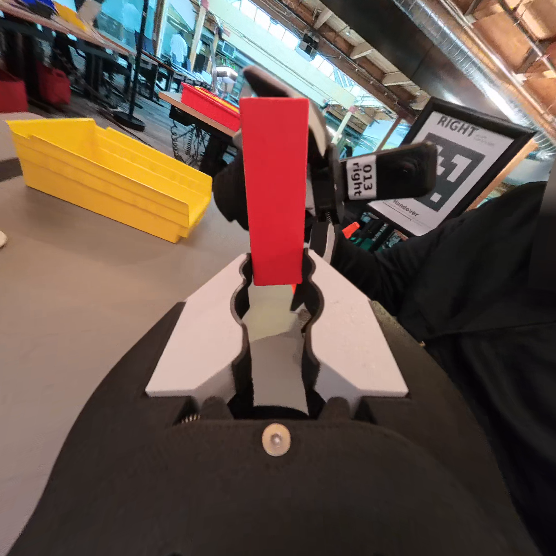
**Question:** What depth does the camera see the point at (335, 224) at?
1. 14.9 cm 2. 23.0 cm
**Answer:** 2

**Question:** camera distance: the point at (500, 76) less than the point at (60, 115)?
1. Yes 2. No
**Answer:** 2

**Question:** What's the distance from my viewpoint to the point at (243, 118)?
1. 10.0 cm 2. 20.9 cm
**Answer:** 1

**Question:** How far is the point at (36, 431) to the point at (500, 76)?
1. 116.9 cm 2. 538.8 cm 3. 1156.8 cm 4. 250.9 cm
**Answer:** 2

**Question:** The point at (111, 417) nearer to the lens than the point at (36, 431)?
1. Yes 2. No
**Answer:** 1

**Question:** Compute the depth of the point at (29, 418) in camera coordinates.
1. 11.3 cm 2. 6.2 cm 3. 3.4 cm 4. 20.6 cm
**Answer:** 4

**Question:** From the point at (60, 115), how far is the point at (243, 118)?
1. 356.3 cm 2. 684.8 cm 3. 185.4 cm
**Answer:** 1

